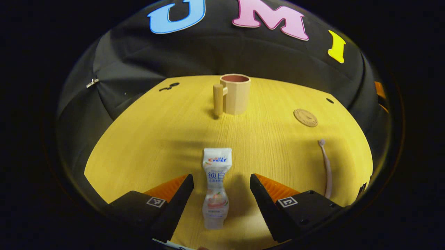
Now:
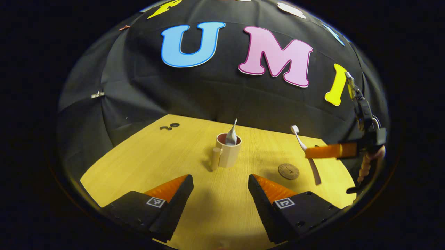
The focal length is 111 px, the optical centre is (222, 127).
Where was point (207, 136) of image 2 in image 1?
[209, 87]
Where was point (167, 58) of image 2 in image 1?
[156, 29]
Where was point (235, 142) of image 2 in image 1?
[242, 80]
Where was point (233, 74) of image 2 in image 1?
[228, 28]
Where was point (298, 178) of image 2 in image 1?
[318, 126]
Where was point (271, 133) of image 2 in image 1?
[279, 84]
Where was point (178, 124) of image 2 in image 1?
[178, 83]
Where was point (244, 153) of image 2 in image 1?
[253, 99]
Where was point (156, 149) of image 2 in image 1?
[156, 108]
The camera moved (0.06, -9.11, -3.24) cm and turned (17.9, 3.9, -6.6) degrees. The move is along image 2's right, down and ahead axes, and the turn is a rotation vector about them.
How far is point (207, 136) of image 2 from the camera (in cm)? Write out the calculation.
In image 1: (209, 87)
Lens distortion: too large to triangulate
Depth ≈ 48.7 cm
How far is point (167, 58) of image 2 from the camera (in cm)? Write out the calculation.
In image 1: (156, 29)
Lens distortion: too large to triangulate
Depth ≈ 40.1 cm
